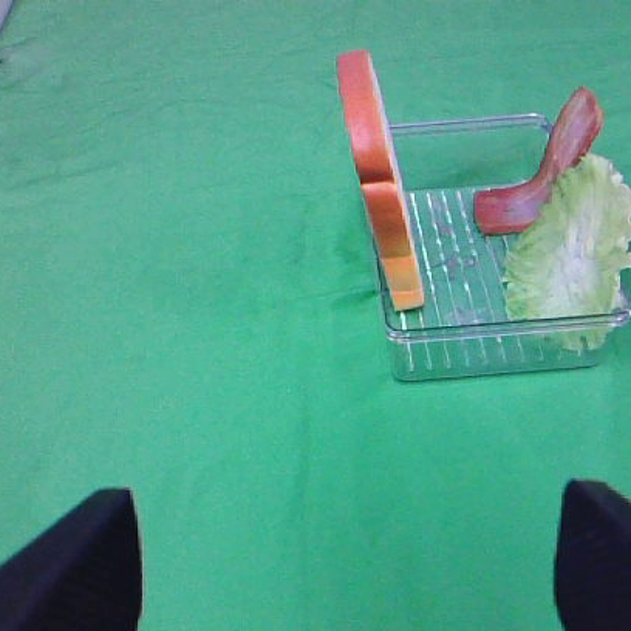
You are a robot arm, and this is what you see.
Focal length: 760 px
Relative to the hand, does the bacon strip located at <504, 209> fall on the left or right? Right
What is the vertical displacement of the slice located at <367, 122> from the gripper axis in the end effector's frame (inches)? 1.6 inches up
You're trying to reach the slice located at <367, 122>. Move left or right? Right
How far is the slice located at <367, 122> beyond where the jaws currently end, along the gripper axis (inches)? 10.4 inches
